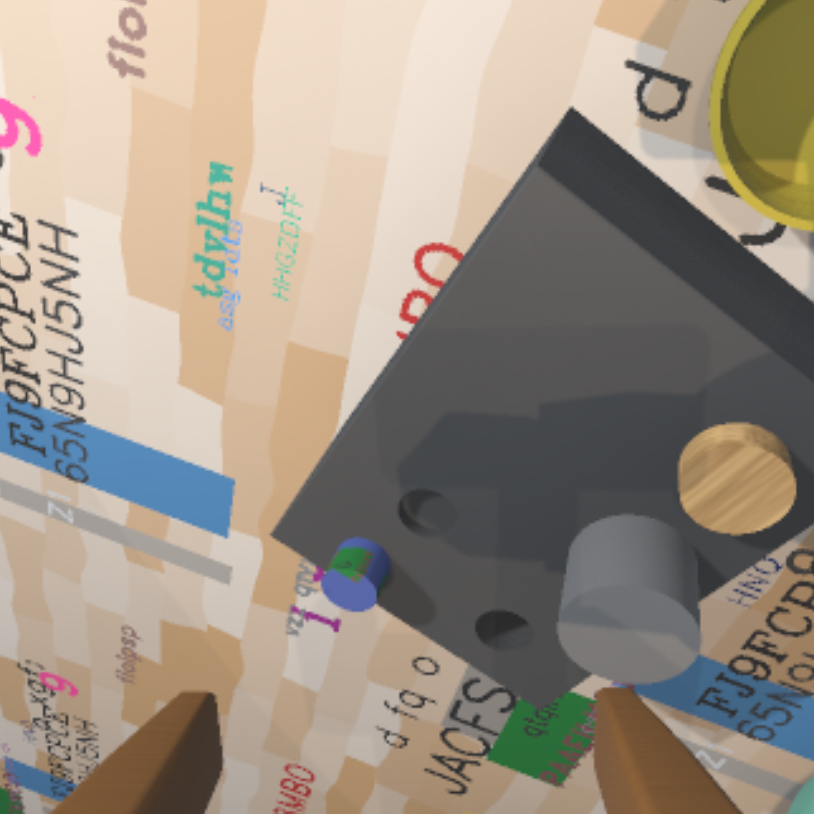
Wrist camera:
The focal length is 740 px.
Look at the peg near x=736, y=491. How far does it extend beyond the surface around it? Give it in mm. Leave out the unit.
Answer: 10
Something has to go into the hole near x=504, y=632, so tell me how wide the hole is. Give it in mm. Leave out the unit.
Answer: 20
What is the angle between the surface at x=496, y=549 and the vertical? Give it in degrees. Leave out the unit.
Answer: 90
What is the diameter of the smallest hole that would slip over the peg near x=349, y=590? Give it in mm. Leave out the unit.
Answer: 18
